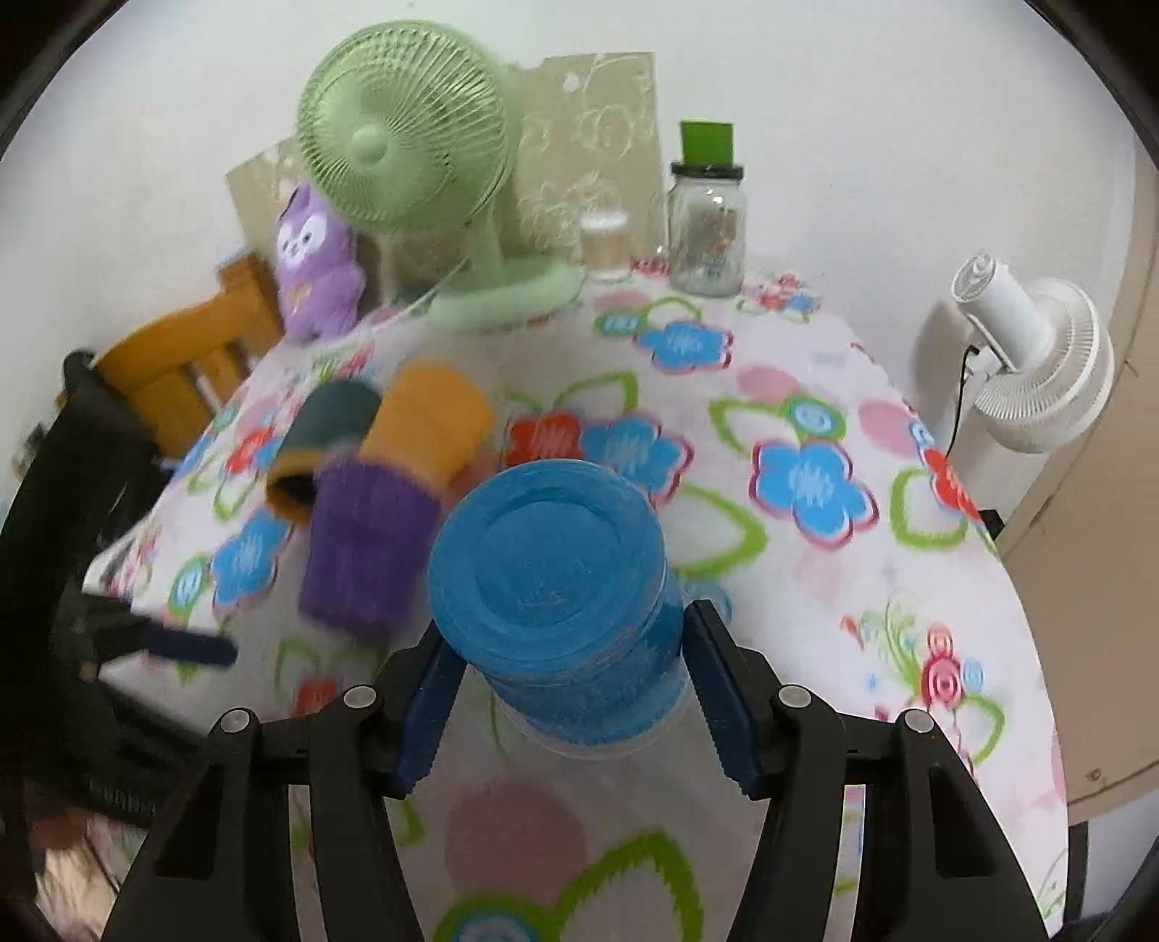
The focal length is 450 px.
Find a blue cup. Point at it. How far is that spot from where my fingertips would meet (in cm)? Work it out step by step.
Where the fingertips would meet: pixel (578, 618), depth ≈ 12.9 cm
Blue cup: pixel (558, 580), depth ≈ 9.3 cm
Ahead = object depth − fingertip depth = 9.3 − 12.9 = -3.6 cm
Right of the fingertips ≈ -0.5 cm
Down from the fingertips ≈ -1.9 cm
Straight-line distance = √(ahead² + right² + down²) = √((-3.6)² + (-0.5)² + (-1.9)²) = 4.1 cm
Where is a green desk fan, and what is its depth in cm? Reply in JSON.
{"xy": [413, 146], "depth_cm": 24.4}
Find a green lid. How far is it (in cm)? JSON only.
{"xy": [708, 144], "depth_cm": 30.3}
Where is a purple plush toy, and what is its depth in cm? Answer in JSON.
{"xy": [316, 261], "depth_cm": 41.8}
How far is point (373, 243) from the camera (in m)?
0.489
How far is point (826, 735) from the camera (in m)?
0.061
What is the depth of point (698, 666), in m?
0.100
